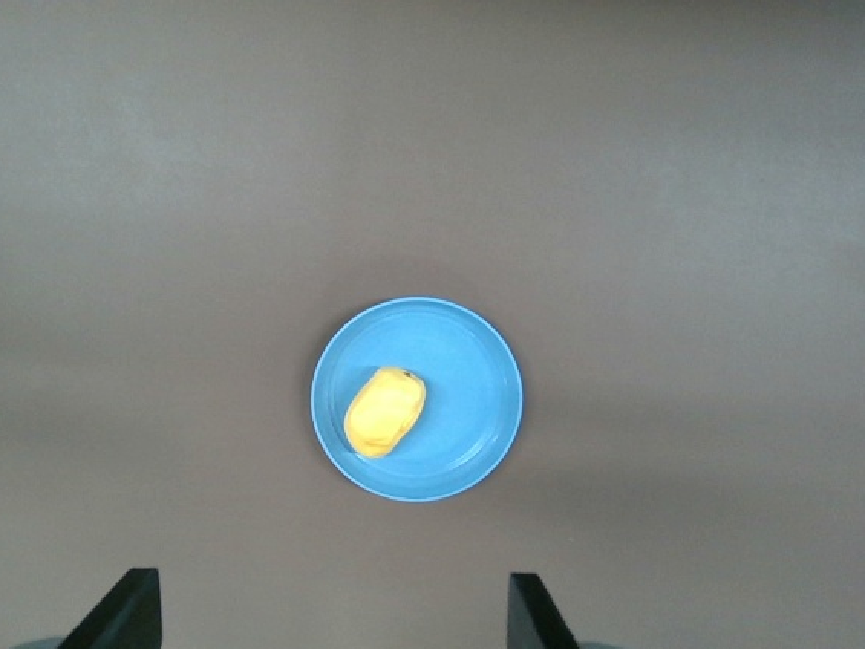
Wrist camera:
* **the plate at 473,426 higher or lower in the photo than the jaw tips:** higher
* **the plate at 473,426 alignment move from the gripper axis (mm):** right by 107, down by 45
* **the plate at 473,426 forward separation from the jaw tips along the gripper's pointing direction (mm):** 412
